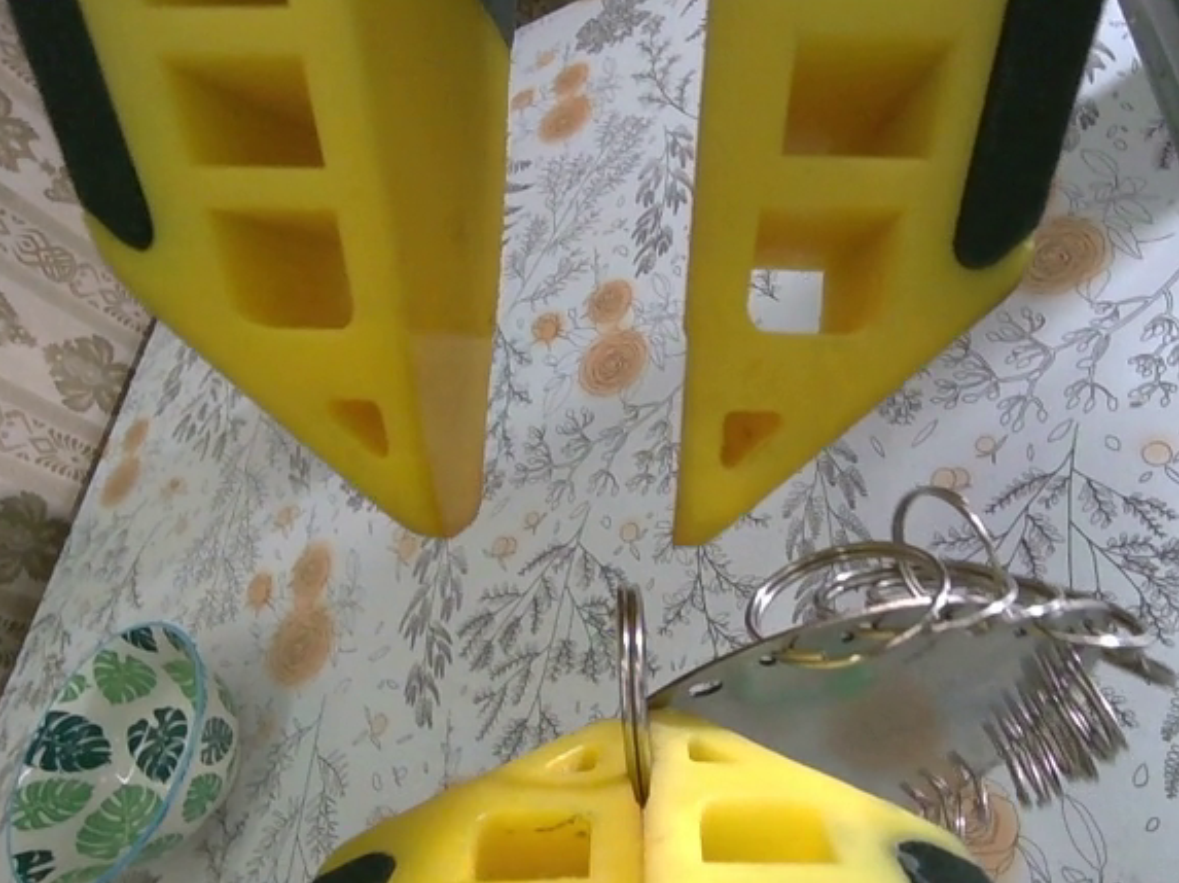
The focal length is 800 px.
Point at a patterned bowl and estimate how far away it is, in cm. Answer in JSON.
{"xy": [132, 760], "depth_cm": 41.4}
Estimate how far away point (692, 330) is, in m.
0.06
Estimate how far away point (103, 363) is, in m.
0.64
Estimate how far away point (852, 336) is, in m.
0.07
